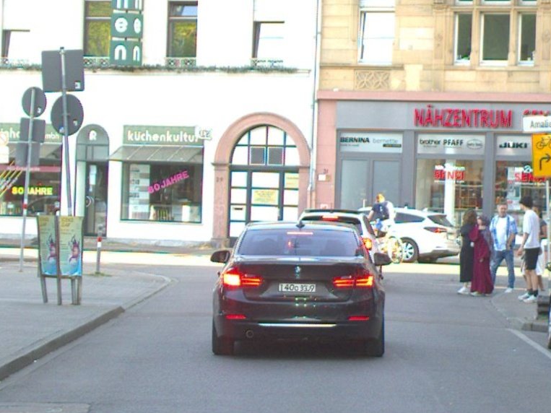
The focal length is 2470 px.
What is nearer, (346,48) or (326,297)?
(326,297)

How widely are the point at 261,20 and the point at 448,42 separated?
5952 millimetres

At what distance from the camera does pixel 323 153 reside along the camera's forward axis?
71584 millimetres

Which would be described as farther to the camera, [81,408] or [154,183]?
[154,183]

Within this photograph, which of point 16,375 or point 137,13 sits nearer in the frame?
point 16,375

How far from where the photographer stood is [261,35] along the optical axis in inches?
2852

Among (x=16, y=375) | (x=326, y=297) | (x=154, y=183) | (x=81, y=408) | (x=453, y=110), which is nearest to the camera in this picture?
(x=81, y=408)

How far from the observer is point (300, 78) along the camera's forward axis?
2831 inches

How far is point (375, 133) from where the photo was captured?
7098cm

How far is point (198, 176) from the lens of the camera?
73.2m

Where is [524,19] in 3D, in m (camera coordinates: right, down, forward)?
(7.56, -5.62, 75.01)

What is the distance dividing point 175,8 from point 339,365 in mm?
49484

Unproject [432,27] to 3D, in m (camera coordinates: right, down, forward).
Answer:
(4.45, -5.05, 70.13)

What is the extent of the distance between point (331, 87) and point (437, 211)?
23.8 ft

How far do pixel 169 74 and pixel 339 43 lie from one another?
5.61 meters

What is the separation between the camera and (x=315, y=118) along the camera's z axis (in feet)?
235

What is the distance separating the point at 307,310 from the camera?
24.7m

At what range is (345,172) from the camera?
71.3 m

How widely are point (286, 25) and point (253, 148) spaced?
4456 millimetres

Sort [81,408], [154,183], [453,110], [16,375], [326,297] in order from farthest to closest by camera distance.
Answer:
[154,183] → [453,110] → [326,297] → [16,375] → [81,408]

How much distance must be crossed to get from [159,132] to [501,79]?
35.7 feet

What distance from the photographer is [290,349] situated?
2730 cm

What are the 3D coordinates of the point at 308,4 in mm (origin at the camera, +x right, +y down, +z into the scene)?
(970, -5820, 71976)
